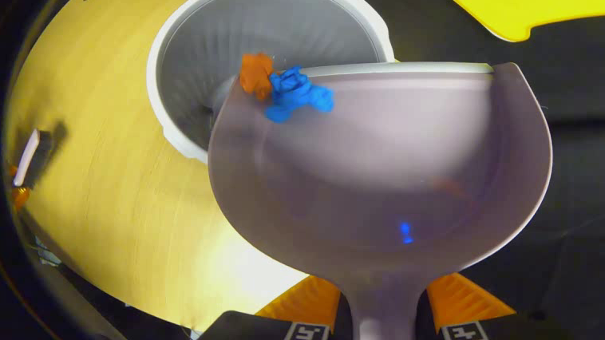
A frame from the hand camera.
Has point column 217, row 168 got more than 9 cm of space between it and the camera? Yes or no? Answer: Yes
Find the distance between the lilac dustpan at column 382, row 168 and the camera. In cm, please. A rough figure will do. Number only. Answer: 17
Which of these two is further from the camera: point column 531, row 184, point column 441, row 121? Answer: point column 441, row 121
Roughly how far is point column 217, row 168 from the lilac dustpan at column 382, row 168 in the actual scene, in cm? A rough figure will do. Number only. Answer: 11
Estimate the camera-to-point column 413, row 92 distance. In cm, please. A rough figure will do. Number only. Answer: 16
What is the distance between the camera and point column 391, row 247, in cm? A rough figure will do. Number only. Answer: 15
